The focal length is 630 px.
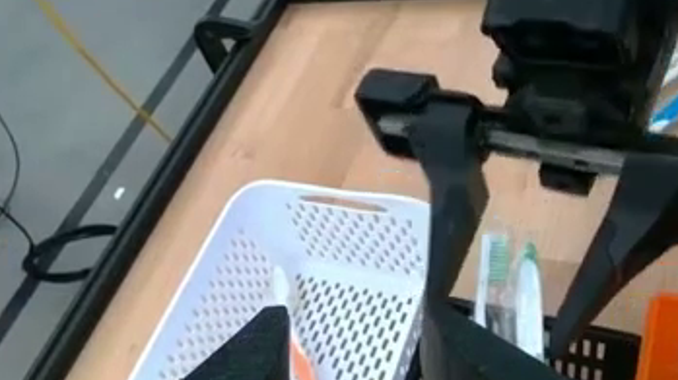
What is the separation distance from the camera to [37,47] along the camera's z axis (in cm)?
271.2

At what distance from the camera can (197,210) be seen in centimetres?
54.8

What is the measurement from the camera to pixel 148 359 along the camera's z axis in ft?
1.19

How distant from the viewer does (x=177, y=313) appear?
38.1 centimetres

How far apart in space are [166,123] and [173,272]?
1.65 metres

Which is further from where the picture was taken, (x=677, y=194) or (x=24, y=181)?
(x=24, y=181)

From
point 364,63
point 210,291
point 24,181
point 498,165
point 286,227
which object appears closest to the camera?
point 210,291

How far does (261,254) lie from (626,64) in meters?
0.28

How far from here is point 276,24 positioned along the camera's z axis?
688mm

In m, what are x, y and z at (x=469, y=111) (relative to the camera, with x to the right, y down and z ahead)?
(0.055, -0.033, 0.276)

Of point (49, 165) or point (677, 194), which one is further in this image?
point (49, 165)

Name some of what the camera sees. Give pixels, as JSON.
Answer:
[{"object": "green toothbrush", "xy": [506, 282]}]

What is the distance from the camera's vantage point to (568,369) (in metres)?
0.36

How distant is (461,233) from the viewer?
267mm

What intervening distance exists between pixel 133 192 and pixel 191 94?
0.43m

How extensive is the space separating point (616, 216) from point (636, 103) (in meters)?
0.05

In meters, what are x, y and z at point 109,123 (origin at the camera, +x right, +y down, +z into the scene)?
(-0.812, -0.236, 2.178)

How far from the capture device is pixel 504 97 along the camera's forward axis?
524 millimetres
